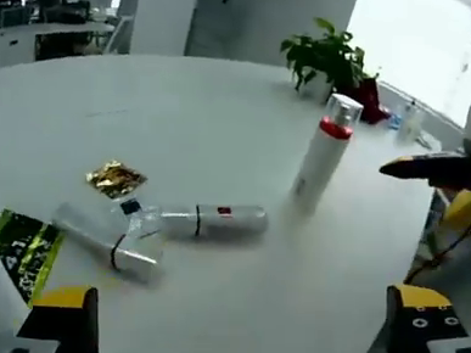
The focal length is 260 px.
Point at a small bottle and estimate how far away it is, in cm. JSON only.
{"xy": [332, 135], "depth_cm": 30.9}
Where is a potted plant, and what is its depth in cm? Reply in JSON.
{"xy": [325, 57], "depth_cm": 90.8}
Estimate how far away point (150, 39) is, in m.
2.49
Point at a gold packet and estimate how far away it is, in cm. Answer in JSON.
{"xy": [113, 179], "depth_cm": 31.4}
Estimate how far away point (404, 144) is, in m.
0.95
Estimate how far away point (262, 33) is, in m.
2.77
